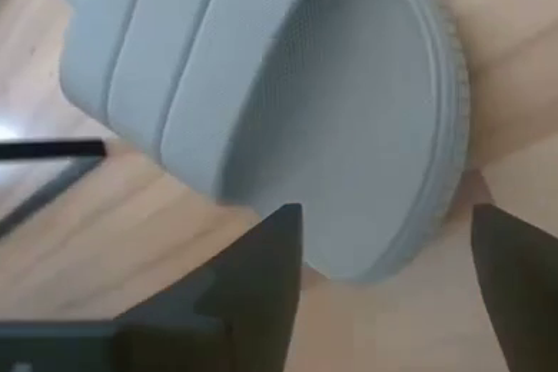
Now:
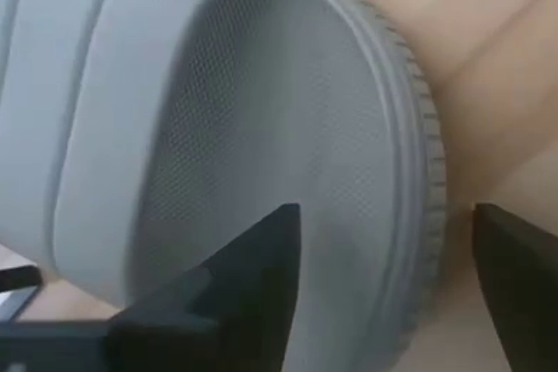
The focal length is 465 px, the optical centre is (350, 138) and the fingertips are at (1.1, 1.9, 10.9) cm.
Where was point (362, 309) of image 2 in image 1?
[383, 239]
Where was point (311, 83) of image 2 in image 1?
[379, 56]
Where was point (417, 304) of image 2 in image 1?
[427, 234]
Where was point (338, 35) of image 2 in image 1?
[408, 25]
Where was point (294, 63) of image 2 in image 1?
[368, 36]
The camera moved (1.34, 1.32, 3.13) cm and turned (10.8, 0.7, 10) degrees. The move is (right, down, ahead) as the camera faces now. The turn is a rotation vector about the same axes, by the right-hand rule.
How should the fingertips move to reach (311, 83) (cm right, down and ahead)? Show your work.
Match in image 1: (379, 56)
Lens distortion: small
Corrected for the turn = (379, 56) rotated by (-10.8, -0.7, -10) degrees = (366, 141)
Disparity in y = 141 - 83 = 58 px
Pixels from centre = 141 - 138 = 3 px
Depth = (focal length × move down - pixels from centre × move ahead) / disparity = (465 × 1.32 - 3 × 3.13) / 58 = (613.8 - 9.39) / 58 = 604.41 / 58 = 10.4 cm
Right of the camera = (x - centre x) × depth / focal length = (311 - 350) × 10.4 / 465 = -0.9 cm
Down from the camera = (y - centre y) × depth / focal length = (83 - 138) × 10.4 / 465 = -1.2 cm
Offset = (right, down, depth) - fingertips = (-0.9, -1.2, 10.4) - (1.1, 1.9, 10.9) = (-2.0, -3.1, -0.5) cm
Between the fingers? no
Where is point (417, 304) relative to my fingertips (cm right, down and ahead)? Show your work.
Match in image 1: (427, 234)
Lens distortion: small
Corrected for the turn = (427, 234) rotated by (-10.8, -0.7, -10) degrees = (450, 314)
Disparity in x = 450 - 417 = 33 px
Pixels from centre = 450 - 350 = 100 px
Depth = (focal length × move right - pixels from centre × move ahead) / disparity = (465 × 1.34 - 100 × 3.13) / 33 = (623.1 - 313) / 33 = 310.1 / 33 = 9.4 cm
Right of the camera = (x - centre x) × depth / focal length = (417 - 350) × 9.4 / 465 = 1.4 cm
Down from the camera = (y - centre y) × depth / focal length = (304 - 138) × 9.4 / 465 = 3.4 cm
Offset = (right, down, depth) - fingertips = (1.4, 3.4, 9.4) - (1.1, 1.9, 10.9) = (0.3, 1.5, -1.5) cm
Between the fingers? yes
